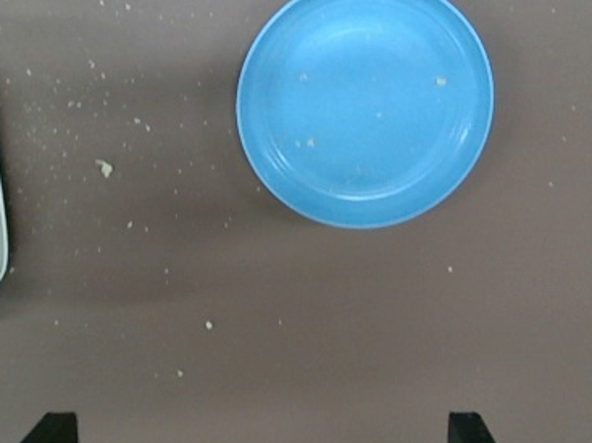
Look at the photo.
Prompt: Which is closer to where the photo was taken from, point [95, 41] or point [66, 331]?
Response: Point [95, 41].

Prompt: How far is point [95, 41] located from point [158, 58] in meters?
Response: 0.048 m.

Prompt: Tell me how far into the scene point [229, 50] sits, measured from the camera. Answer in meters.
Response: 0.477 m.

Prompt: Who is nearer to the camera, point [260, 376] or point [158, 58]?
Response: Point [158, 58].

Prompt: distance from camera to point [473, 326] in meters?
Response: 0.589 m.

